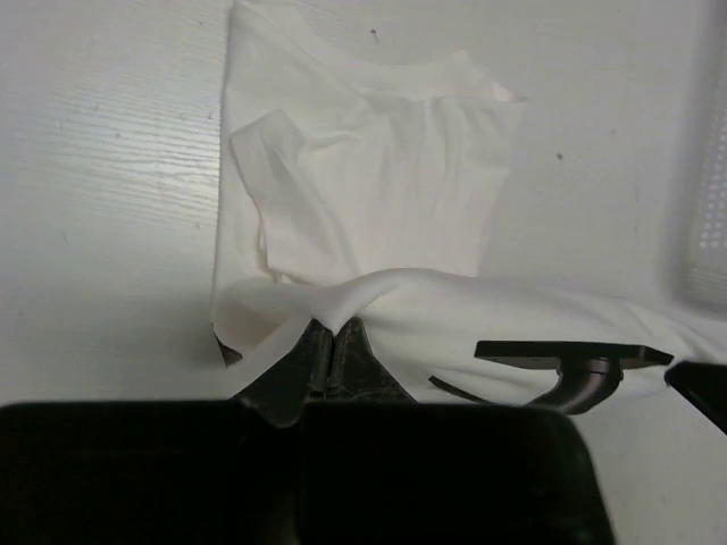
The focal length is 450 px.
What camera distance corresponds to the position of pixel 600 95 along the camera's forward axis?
430 mm

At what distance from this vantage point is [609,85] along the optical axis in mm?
433

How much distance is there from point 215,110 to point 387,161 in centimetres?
13.3

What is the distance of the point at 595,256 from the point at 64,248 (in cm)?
45.5

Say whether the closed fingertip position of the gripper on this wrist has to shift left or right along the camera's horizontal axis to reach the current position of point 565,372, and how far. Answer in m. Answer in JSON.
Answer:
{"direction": "right", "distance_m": 0.096}

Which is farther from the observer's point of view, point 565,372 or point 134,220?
point 134,220

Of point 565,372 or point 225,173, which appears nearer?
point 565,372

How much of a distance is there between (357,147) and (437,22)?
0.126 m

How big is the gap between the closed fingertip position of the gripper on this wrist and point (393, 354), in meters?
0.026

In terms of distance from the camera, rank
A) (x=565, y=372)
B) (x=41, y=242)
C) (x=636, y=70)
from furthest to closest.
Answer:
(x=636, y=70)
(x=41, y=242)
(x=565, y=372)

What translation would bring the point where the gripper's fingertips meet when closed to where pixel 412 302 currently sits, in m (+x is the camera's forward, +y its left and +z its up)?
(0.011, -0.026, 0.008)

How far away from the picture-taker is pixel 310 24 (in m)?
0.320

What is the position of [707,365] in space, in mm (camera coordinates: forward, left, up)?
(207, -165, -41)

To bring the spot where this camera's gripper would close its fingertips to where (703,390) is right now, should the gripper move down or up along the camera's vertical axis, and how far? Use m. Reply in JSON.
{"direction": "down", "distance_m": 0.037}

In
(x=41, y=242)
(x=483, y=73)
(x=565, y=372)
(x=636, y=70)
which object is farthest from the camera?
(x=636, y=70)

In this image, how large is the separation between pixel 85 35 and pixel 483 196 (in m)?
0.310

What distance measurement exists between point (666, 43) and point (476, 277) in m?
0.332

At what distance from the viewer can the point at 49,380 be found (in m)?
0.279

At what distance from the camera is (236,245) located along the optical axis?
315 mm

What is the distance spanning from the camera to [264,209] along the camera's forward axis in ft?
1.039

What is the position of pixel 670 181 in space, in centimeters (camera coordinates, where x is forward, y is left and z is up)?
(47.8, -34.3, 10.4)

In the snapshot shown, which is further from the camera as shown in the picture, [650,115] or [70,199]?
[650,115]

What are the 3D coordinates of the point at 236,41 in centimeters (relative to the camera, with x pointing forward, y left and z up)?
(30.2, 8.0, 16.1)

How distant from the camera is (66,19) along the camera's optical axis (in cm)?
26.5

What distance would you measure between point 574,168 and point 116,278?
1.324ft

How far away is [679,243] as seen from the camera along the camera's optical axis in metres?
0.491

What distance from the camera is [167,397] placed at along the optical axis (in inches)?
12.06
